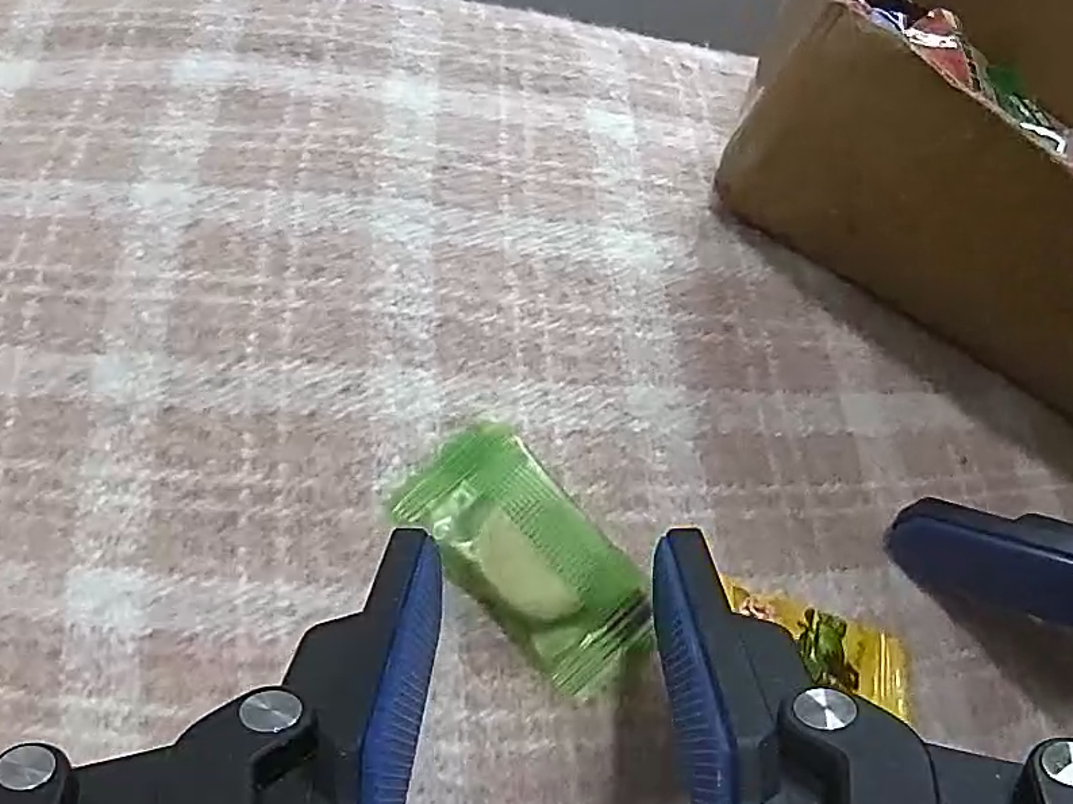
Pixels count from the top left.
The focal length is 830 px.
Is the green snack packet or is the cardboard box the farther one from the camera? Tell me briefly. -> The cardboard box is deeper.
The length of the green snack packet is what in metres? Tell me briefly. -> Roughly 0.045 m.
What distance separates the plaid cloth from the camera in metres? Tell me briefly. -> I'd say 0.126 m.
